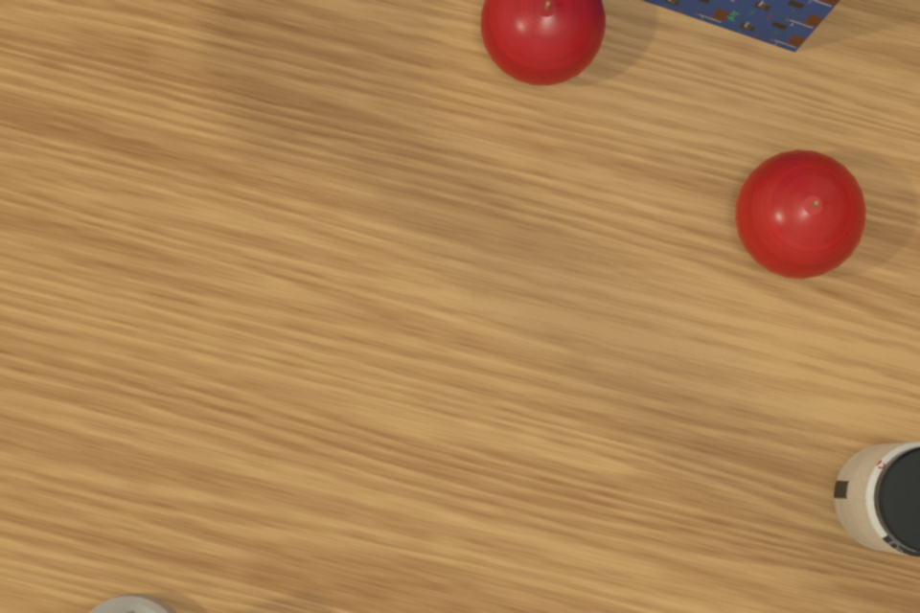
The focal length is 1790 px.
Please estimate how far the spot at <233, 251> lies from the spot at <547, 377>. Report lengths in cm. No need to be exact. Say it as you would aloud.
Answer: twenty-two centimetres
What distance is the spot at <547, 377> from the camera at in cm? No need to be exact. Say it as you would aloud.
Answer: one hundred fourteen centimetres
For this image, is the spot at <778, 396> less than 80 centimetres away from the camera?
Answer: no
camera to the spot at <364, 589> distance pls
Report lengths in cm. No need to be exact. Say it as you would aloud.
Answer: one hundred thirteen centimetres
Range to the spot at <483, 394> in cm? No need to be exact. Say it as you would aloud.
Answer: one hundred fourteen centimetres
Depth to the spot at <144, 596>, please. Report lengths in cm. No need to be exact. Say it as you would aloud.
Answer: one hundred eleven centimetres
What's the camera's distance to the spot at <233, 251> in cm? No need to be exact. Say it as you would aloud.
Answer: one hundred fifteen centimetres
Distance from camera to the spot at <844, 213>: does it exceed 300 centimetres?
Answer: no
